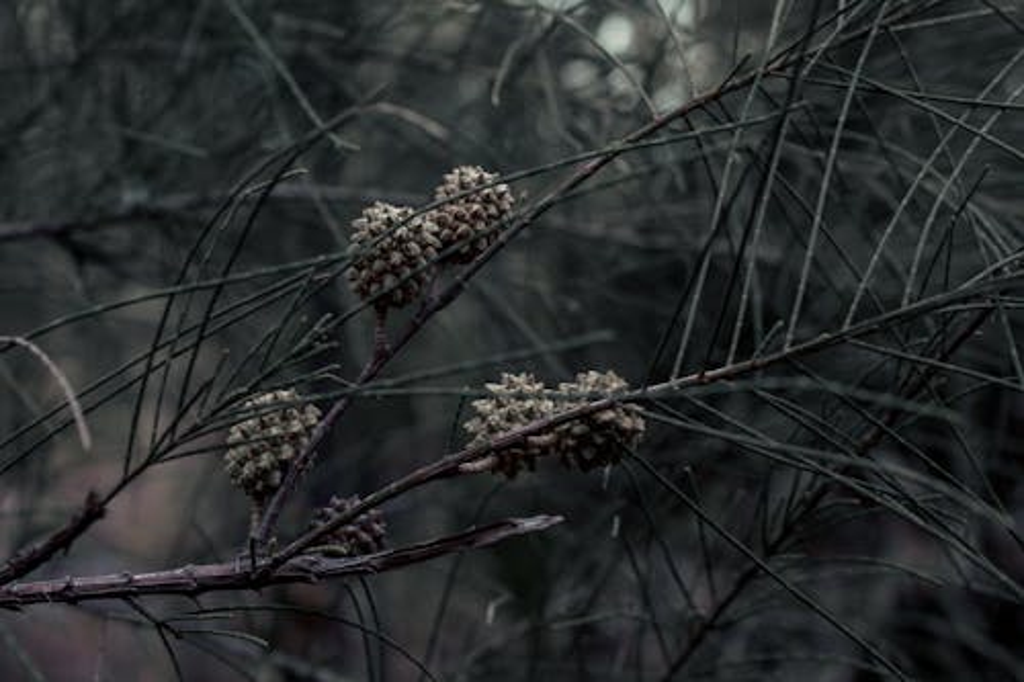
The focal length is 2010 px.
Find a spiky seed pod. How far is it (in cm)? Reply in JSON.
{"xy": [269, 441], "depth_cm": 29.3}
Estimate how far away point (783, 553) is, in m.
0.381
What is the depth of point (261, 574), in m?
0.282
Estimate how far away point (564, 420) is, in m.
0.276
